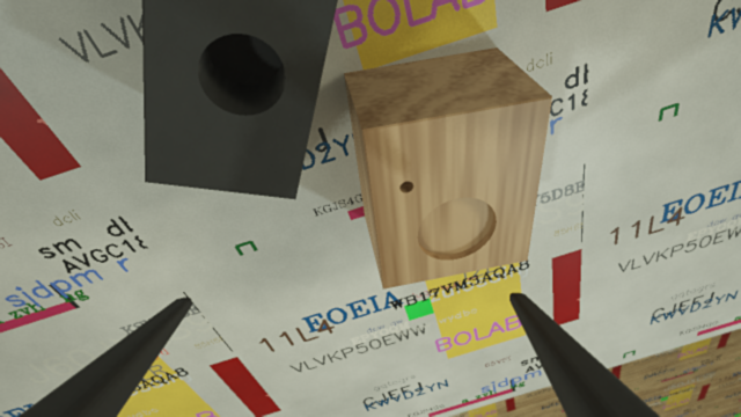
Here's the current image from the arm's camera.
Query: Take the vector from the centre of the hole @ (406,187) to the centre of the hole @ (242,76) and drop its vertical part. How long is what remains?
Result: 6.1 cm
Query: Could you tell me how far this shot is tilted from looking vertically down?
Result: 39 deg
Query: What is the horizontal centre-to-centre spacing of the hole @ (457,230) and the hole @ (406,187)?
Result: 2.9 cm
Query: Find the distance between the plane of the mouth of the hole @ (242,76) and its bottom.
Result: 2.0 cm
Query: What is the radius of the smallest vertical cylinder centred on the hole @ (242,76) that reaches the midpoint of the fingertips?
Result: 6.4 cm
